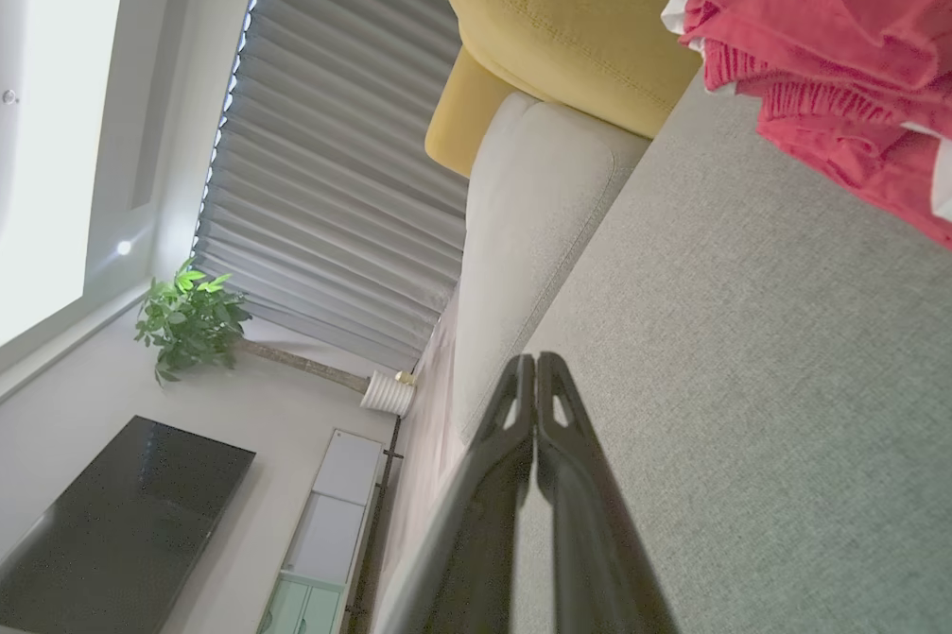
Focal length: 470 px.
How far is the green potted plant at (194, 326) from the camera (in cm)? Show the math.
Physical span ≈ 66.6 cm
Edge pixels: (170, 281), (215, 365)
Apparent span = √((215 − 170)² + (365 − 281)²) = 95 px
Depth = focal length × physical span / apparent span = 470 × 66.6 / 95 = 329.5 cm
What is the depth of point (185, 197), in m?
3.644
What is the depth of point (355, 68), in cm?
334.6
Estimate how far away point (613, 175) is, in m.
0.615
